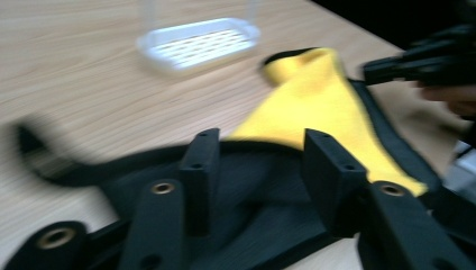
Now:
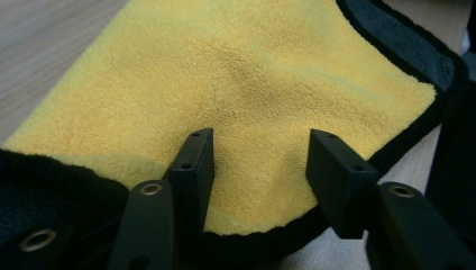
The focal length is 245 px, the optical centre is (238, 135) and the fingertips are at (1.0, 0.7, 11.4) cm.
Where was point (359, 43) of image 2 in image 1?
[379, 151]
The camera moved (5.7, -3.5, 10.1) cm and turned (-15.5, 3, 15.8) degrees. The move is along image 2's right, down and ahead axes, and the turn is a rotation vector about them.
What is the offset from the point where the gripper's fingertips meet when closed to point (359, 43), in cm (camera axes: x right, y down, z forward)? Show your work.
Match in image 1: (379, 151)
Lens distortion: small
Without the rotation = (379, 151) rotated by (15.5, -3, -15.8) degrees = (358, 47)
Disparity in y = 47 - 43 = 4 px, too small to triangulate
Estimated depth: about 16.6 cm
Right of the camera = (x - centre x) * depth / focal length = (359 - 238) * 16.6 / 245 = 8.2 cm
Down from the camera = (y - centre y) * depth / focal length = (43 - 135) * 16.6 / 245 = -6.2 cm
From the fingertips = (right, down, depth) - fingertips = (8.2, -6.2, 16.6) - (1.0, 0.7, 11.4) = (7.2, -6.9, 5.2) cm
Between the fingers? no
